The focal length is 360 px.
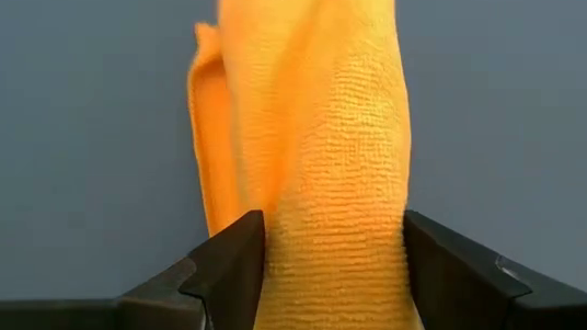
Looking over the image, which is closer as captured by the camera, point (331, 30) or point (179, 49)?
point (331, 30)

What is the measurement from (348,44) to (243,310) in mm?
80

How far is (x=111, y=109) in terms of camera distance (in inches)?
5.86

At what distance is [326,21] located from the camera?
0.114 m

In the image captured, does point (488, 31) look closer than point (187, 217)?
No

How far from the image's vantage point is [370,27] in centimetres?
11.0

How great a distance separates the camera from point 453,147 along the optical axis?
18.8cm

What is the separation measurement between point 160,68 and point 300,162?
9.1 cm

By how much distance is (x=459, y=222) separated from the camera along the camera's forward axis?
0.182 metres

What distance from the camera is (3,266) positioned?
0.432 feet

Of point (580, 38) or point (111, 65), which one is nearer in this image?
point (111, 65)

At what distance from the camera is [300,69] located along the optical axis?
4.54 inches

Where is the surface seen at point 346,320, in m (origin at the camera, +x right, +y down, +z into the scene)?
(0.014, 0.040, 0.091)

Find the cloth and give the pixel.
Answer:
(327, 131)

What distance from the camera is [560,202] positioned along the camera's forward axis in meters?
0.200

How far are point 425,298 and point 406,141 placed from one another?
0.046m

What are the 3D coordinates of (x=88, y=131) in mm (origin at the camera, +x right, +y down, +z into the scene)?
(-84, -14, 146)

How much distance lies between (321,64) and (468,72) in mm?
127
